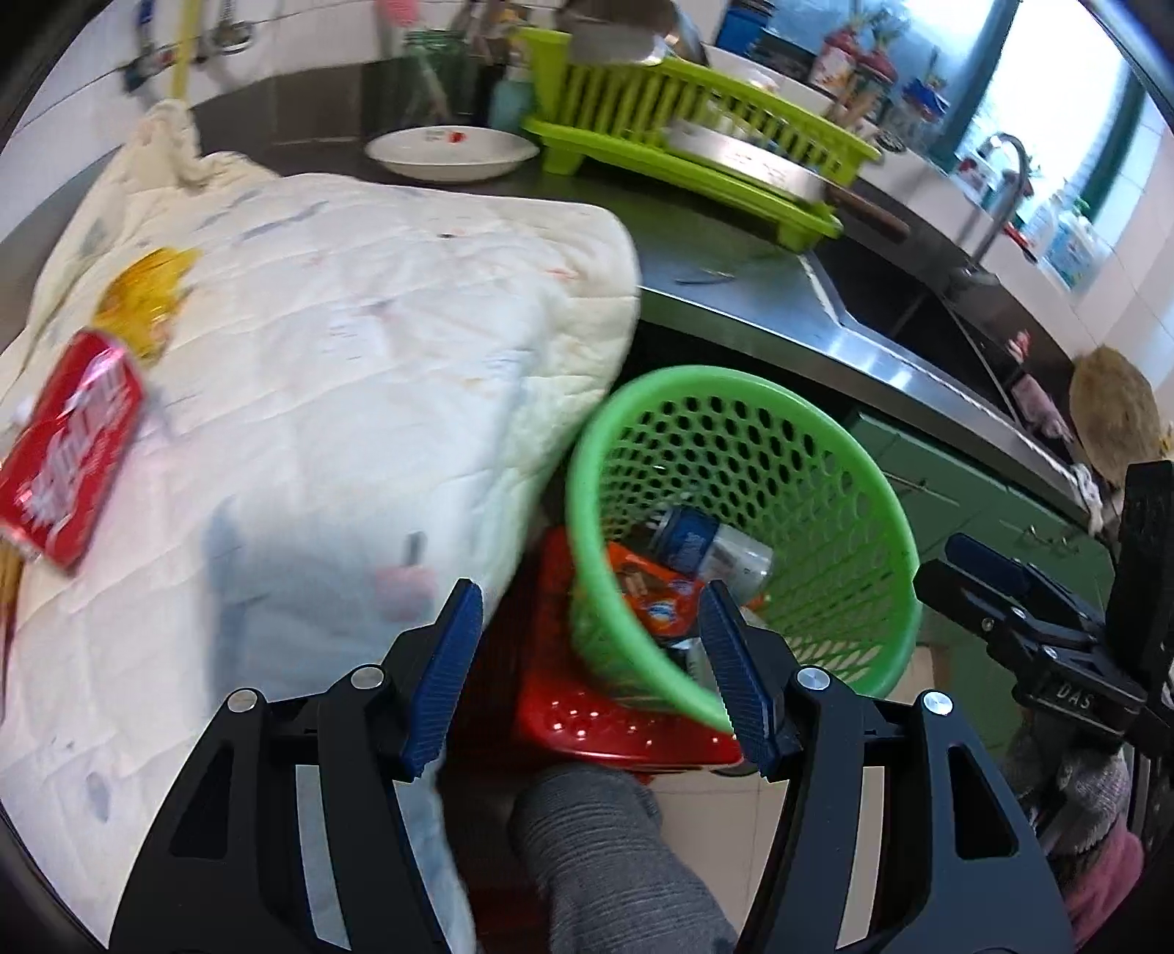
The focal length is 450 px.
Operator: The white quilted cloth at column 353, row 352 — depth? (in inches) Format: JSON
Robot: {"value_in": 8.3}
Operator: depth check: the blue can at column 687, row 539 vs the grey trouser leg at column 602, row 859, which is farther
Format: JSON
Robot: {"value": "blue can"}
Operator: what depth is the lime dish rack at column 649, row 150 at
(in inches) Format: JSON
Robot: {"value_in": 15.7}
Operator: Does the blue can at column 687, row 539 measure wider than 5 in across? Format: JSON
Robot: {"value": false}
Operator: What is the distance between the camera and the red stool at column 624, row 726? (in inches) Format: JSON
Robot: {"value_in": 16.0}
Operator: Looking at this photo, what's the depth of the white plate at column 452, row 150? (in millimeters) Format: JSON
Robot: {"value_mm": 424}
